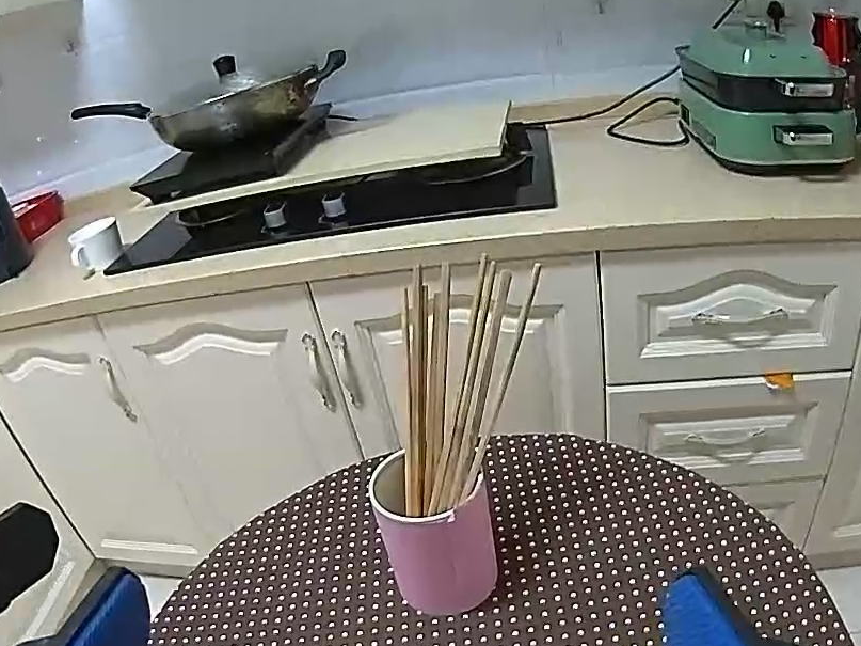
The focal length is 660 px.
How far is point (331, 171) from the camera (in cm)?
93.5
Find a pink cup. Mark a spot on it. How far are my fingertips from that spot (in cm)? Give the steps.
Where the fingertips would meet: pixel (409, 573), depth ≈ 12.9 cm
Pink cup: pixel (439, 555), depth ≈ 43.6 cm
Forward = object depth - fingertip depth = 43.6 - 12.9 = 30.7 cm
Right of the fingertips ≈ 2.3 cm
Down from the fingertips ≈ 7.4 cm
Total distance = √(forward² + right² + down²) = √(30.7² + 2.3² + 7.4²) = 31.7 cm
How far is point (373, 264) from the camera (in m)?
0.864
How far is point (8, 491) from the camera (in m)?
1.216
